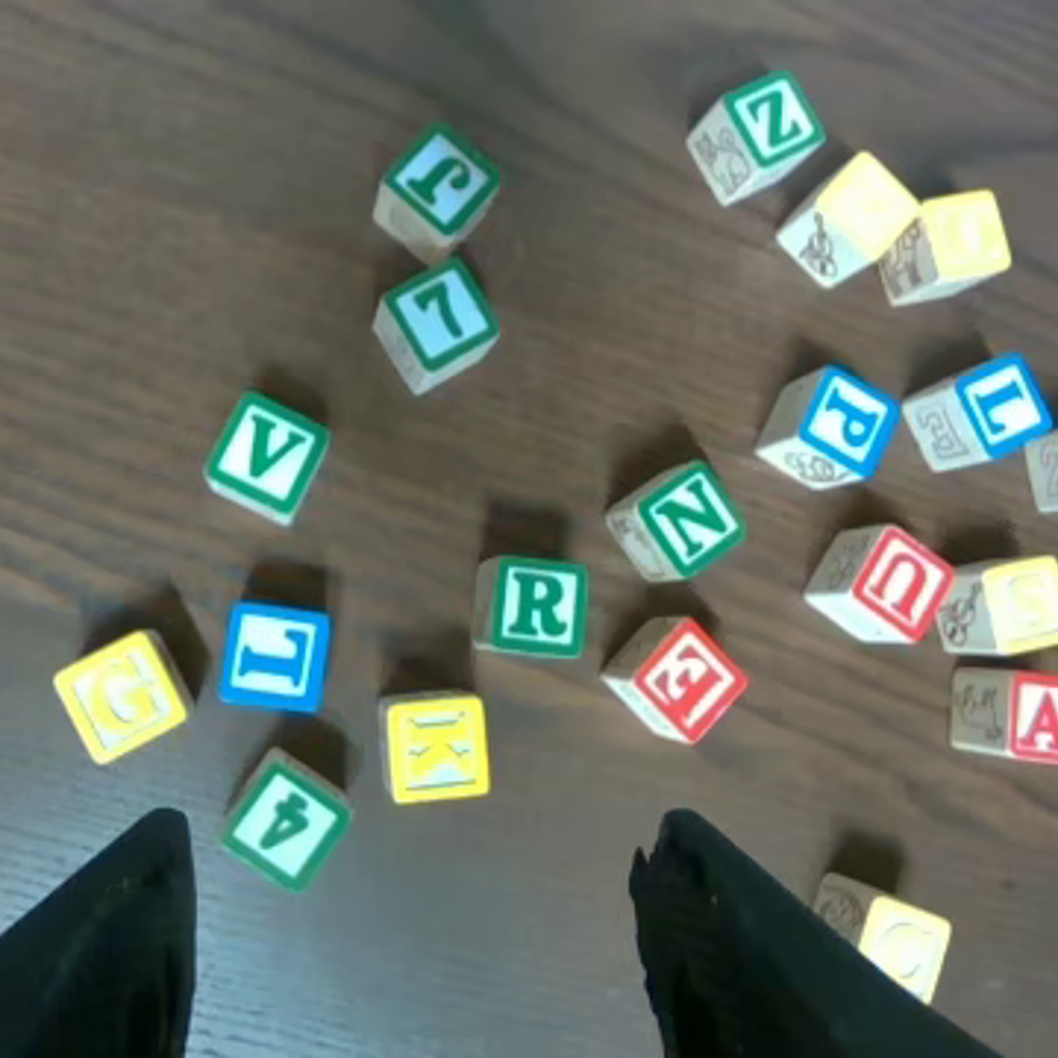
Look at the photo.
The physical width of the yellow block at [121, 689] comes out to 1.2 in.
